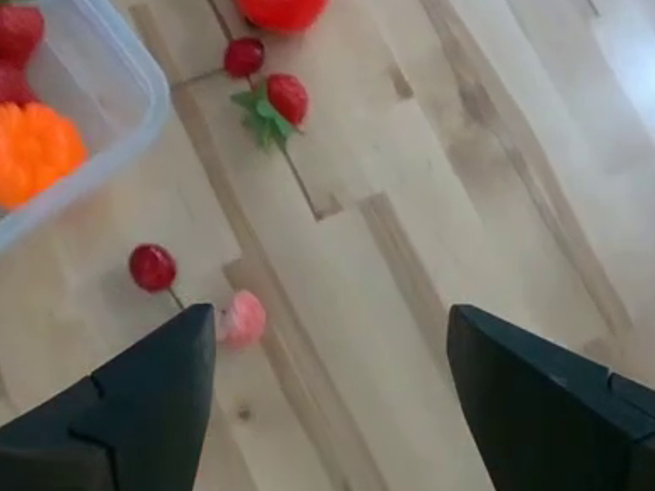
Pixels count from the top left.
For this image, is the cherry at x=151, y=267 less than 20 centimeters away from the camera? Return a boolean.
false
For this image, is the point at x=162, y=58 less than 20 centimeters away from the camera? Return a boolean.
false
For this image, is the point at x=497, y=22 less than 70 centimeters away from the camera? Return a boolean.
true
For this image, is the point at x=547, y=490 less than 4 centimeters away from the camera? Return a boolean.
false
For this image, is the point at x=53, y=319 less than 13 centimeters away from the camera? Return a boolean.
false
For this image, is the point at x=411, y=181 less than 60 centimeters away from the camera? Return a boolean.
true
